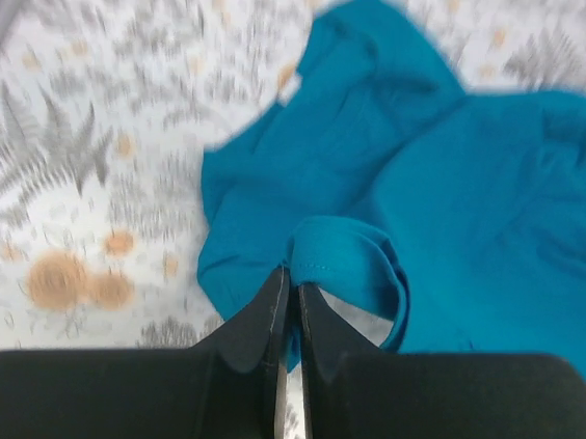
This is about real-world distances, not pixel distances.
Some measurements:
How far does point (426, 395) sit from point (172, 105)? That's roughly 364 mm.
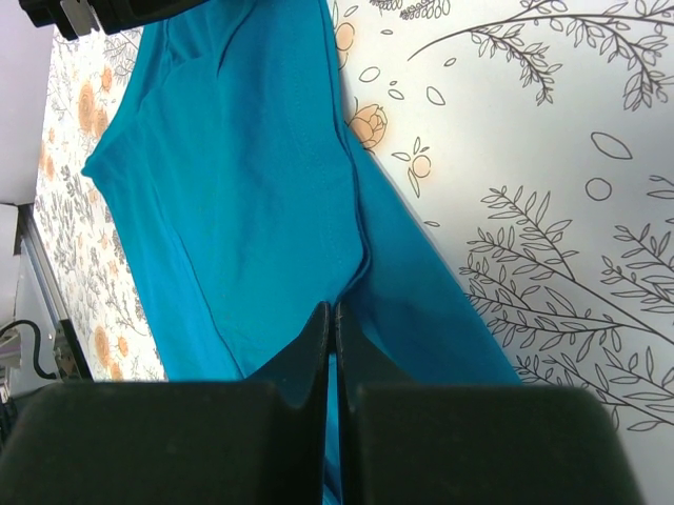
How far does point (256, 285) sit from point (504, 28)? That's roughly 140 mm.
